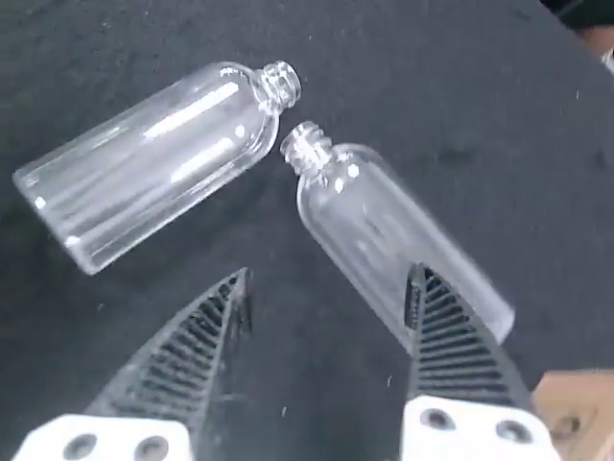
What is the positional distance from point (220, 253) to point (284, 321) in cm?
3.8

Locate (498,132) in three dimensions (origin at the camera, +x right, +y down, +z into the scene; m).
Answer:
(0.108, -0.051, 0.240)

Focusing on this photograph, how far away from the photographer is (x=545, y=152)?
0.243 metres

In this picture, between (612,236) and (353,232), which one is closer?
(353,232)

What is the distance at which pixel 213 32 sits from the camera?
0.213 meters

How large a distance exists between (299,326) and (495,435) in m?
0.110

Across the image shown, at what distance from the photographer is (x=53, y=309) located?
0.158m

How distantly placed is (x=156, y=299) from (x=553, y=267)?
18.9 centimetres

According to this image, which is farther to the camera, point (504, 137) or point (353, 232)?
point (504, 137)

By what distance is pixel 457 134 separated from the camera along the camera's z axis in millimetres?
232

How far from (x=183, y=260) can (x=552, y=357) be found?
0.173m

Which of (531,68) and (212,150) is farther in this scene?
(531,68)

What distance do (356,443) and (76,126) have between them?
170 mm

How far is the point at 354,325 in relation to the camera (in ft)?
0.603

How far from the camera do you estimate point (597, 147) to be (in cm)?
25.3

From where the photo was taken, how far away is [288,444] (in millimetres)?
163

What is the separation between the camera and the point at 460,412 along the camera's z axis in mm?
78

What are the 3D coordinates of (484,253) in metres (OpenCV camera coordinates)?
(0.089, 0.014, 0.212)

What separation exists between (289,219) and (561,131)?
6.84 inches

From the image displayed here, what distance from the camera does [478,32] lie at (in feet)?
0.854

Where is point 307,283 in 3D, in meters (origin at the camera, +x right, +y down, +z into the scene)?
(0.003, 0.025, 0.184)
